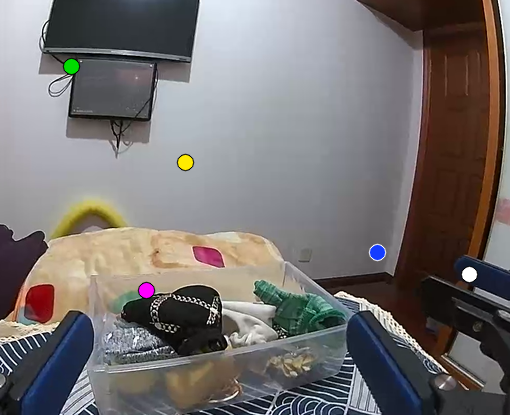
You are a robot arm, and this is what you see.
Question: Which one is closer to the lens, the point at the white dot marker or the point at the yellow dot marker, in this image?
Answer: the point at the white dot marker

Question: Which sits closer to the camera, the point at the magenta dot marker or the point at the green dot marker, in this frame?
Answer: the point at the magenta dot marker

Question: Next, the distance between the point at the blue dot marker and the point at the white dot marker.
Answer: 233 cm

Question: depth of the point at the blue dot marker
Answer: 235 cm

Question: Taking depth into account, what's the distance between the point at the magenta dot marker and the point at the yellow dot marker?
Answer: 129 cm

